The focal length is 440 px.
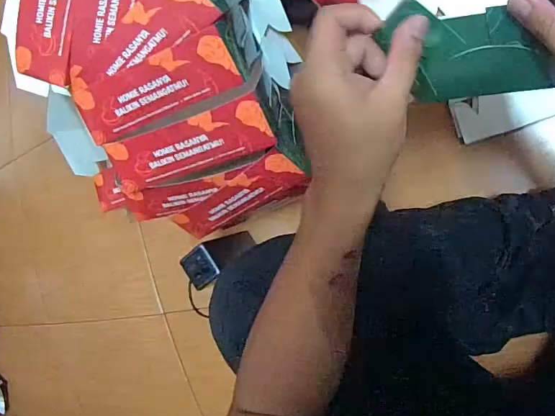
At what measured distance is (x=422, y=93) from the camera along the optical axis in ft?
0.922

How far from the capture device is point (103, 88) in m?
0.376

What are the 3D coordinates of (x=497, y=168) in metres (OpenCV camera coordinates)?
(0.284, -0.048, 0.524)

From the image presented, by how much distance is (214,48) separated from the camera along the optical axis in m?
0.347

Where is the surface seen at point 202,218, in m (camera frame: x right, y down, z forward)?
(-0.086, 0.012, 0.500)

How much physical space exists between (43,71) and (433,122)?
0.465 metres

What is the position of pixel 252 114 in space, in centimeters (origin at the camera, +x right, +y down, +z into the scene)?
(-2.3, -8.1, 38.3)

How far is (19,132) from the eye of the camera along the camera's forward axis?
0.940 meters

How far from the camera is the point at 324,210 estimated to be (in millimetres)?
290

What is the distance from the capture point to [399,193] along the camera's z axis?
21.97 inches

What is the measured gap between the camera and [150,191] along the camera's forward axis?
0.462m

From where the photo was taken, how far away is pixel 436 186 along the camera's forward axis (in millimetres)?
546

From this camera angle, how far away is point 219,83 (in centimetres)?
36.7
